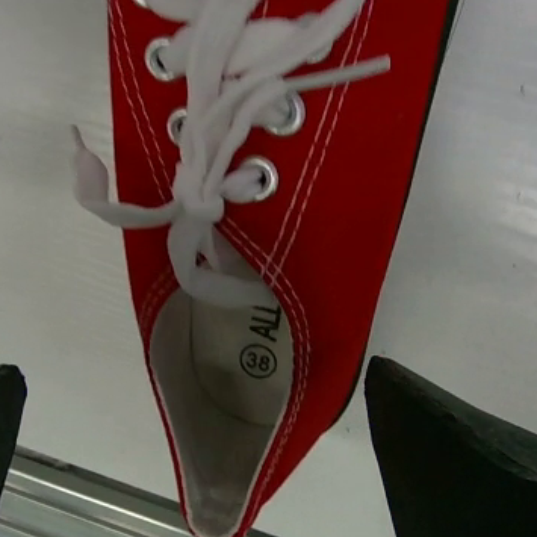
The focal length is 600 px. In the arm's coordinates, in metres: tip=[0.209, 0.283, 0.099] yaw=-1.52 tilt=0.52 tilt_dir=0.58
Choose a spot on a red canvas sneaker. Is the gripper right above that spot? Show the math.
Red canvas sneaker: at (276, 55)
Spot straight below the gripper: (255, 270)
Gap right in the image ≈ 0.018 m
Gap up in the image ≈ 0.073 m
Image right, in the arm's axes = (cos(yaw), sin(yaw)) = (cos(-1.52), sin(-1.52)) = (0.051, -0.999)
Image up, in the arm's axes = (-sin(yaw), cos(yaw)) = (0.999, 0.051)
Move = gap right × image right + gap up × image up = 0.018 × (0.051, -0.999) + 0.073 × (0.999, 0.051) = (0.074, -0.014) m
New position = tip + move = (0.209, 0.283) + (0.074, -0.014) = (0.283, 0.269) m
Length of the move = √(0.074² + (-0.014)²) = 0.075 m
Lined up (within 0.02 m)? 0.075 ≥ 0.02, so no
